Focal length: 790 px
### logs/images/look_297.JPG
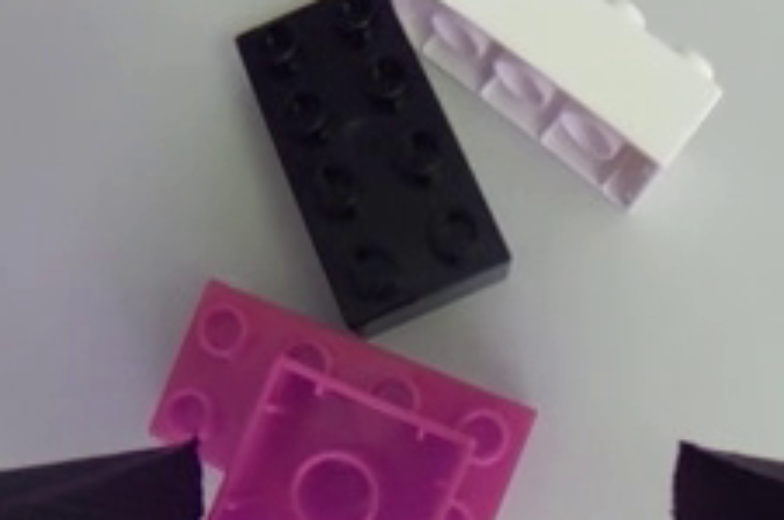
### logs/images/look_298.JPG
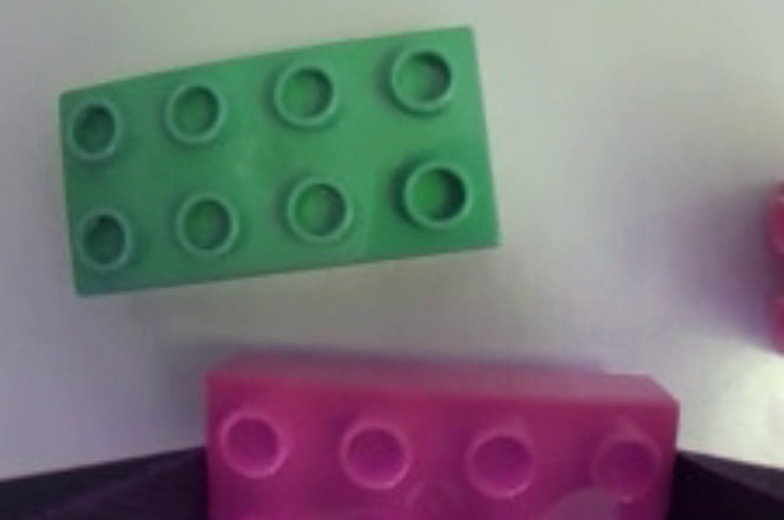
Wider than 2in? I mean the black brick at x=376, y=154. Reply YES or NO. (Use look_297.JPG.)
NO
